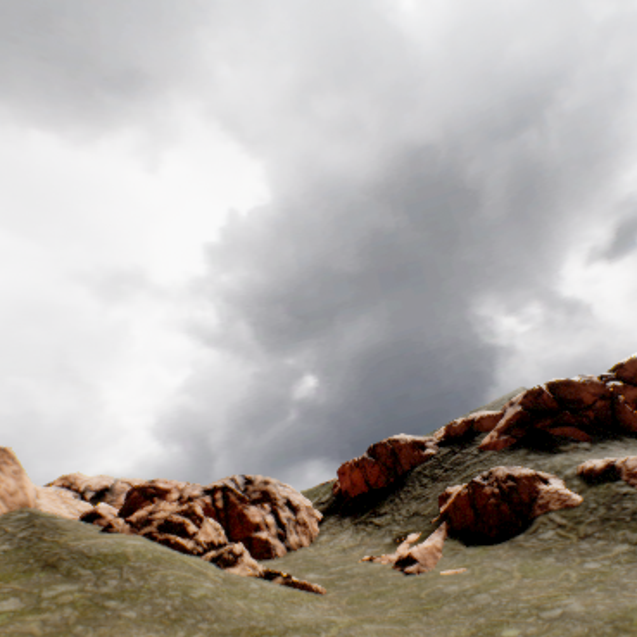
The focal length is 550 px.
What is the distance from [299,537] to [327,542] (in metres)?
1.86

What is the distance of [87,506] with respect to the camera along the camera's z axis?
58826 mm

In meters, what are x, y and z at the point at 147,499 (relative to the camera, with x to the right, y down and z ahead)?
(-10.44, 11.53, 35.01)

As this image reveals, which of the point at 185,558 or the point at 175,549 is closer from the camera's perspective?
the point at 185,558

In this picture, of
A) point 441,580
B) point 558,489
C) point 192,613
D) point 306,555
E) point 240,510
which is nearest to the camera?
point 192,613

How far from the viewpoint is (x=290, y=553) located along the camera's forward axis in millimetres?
32586

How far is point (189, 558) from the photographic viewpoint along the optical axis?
22.8 meters

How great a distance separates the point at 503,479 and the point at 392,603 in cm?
1103

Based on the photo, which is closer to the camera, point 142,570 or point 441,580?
point 142,570

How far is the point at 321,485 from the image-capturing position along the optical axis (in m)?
49.3

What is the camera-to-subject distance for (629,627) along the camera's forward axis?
14194 mm

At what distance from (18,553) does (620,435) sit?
109ft

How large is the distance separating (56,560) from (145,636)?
7.07m

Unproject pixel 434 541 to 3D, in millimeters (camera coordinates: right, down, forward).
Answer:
(5861, 11332, 26735)

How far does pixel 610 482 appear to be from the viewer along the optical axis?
2581cm

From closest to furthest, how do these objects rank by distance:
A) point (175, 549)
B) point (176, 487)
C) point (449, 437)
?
point (175, 549) → point (176, 487) → point (449, 437)

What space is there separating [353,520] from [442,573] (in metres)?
13.4

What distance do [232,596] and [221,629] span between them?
277cm

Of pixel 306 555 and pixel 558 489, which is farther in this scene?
pixel 306 555

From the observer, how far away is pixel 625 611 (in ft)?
49.9

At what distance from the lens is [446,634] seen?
642 inches

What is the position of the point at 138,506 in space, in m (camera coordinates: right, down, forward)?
(-10.83, 11.81, 34.60)

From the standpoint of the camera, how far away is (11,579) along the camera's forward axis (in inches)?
783
